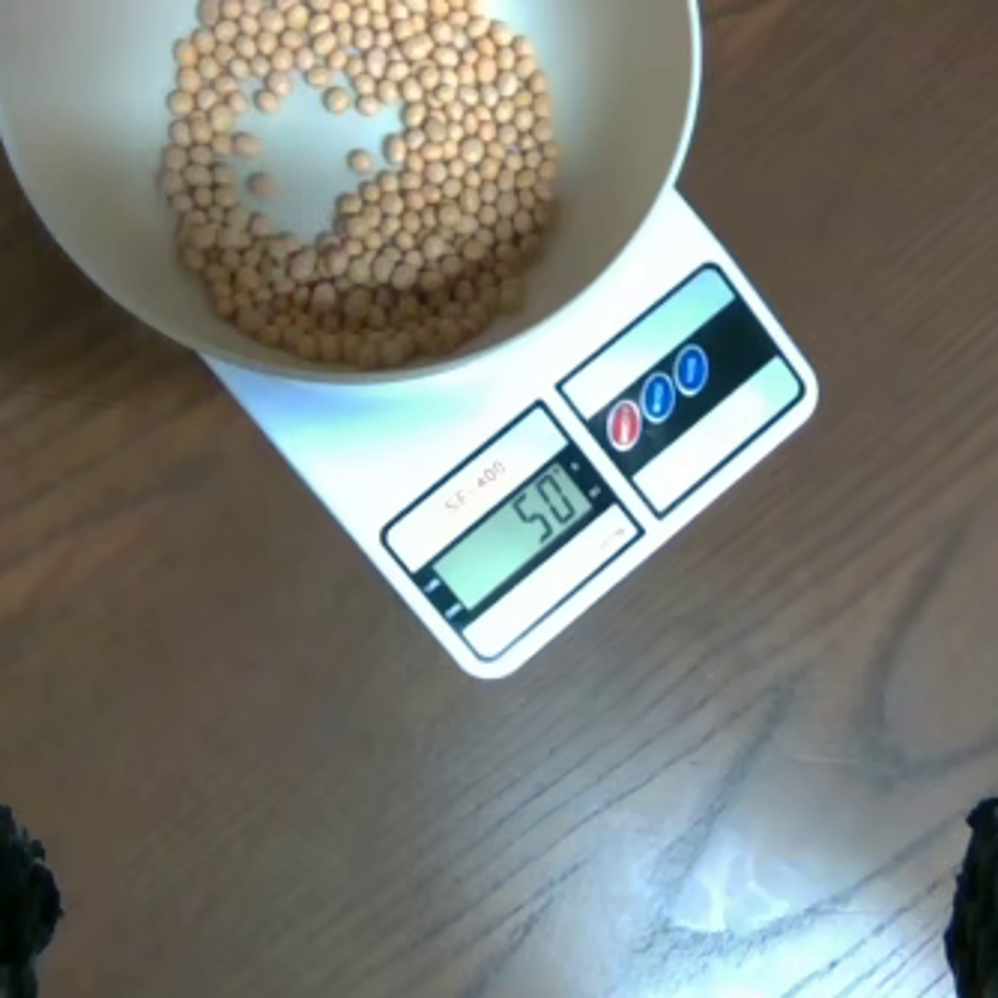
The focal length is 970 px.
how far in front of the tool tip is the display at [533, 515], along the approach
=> Approximately 21.1 centimeters.
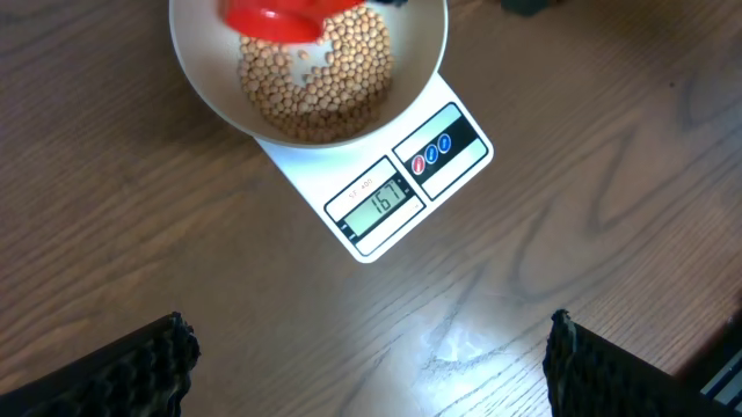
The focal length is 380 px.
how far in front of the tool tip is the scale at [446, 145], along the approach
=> Approximately 23.8 centimeters.
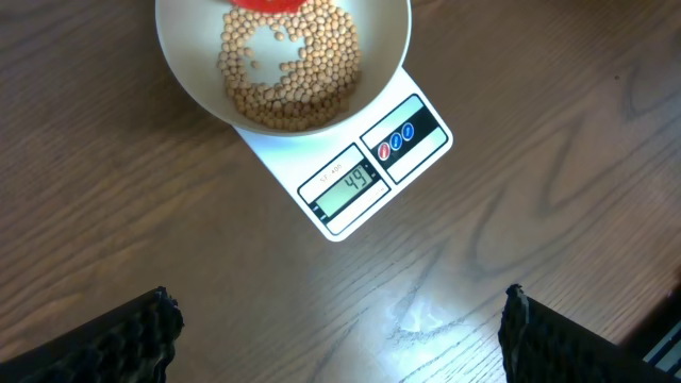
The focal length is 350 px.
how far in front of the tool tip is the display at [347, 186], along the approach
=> Approximately 21.0 centimeters.
